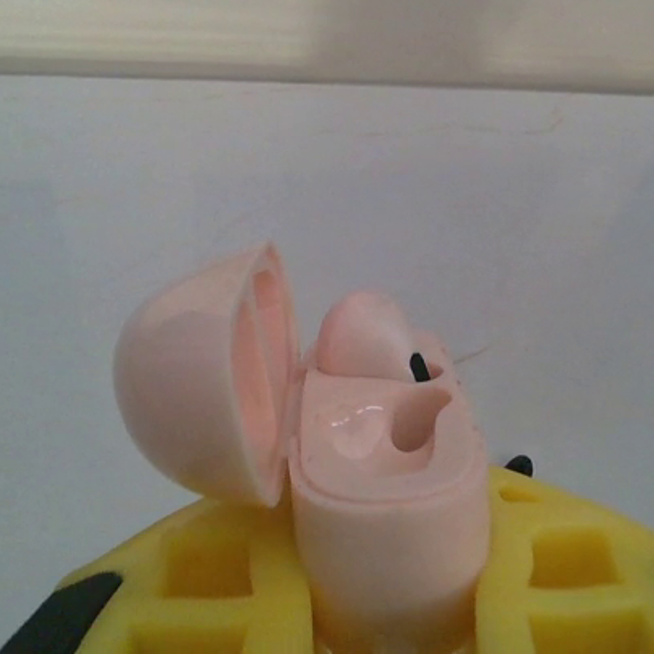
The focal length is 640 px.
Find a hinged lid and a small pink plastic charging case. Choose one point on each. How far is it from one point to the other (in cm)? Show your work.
Hinged lid: at (208, 355), depth ~ 6.1 cm
Small pink plastic charging case: at (379, 447), depth ~ 7.0 cm
Offset in the image plane ~ 2.0 cm
Depth offset = 7.0 - 6.1 = 0.9 cm
Distance = sqrt(offset in the image plane**2 + depth offset**2) = sqrt(2.0**2 + 0.9**2) = 2.2 cm
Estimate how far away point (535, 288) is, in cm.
41.4
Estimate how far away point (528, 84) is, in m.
0.641
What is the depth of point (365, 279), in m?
0.388
